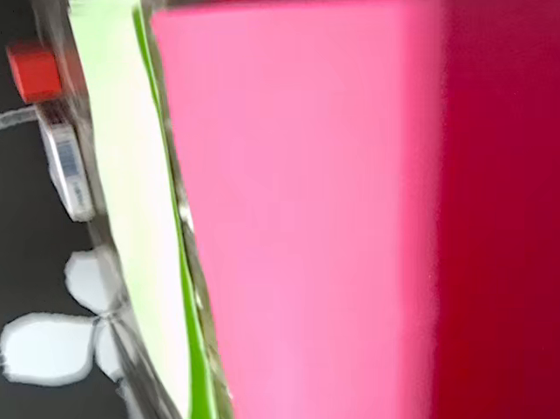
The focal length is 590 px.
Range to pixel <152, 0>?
Approx. 18.3 centimeters.
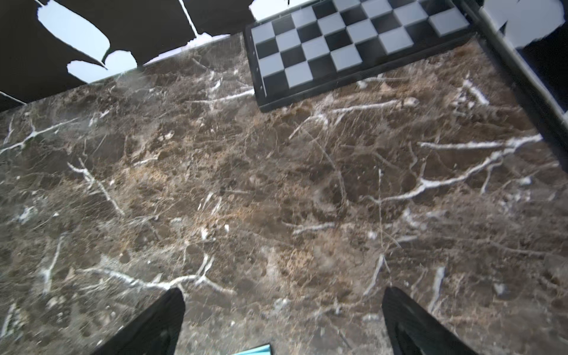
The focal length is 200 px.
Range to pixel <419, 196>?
Approx. 21.9 centimeters.
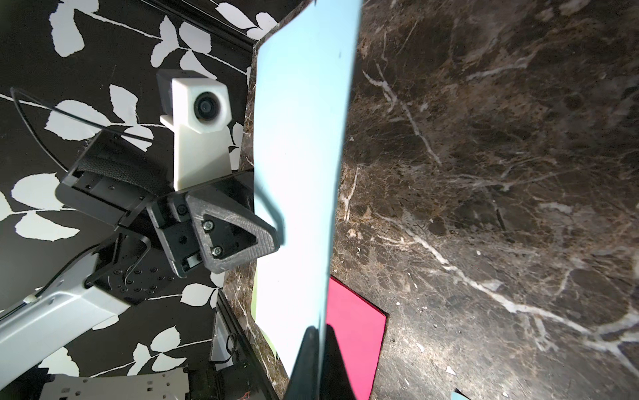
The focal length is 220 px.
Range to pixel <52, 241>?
Approx. 51.1 centimeters.
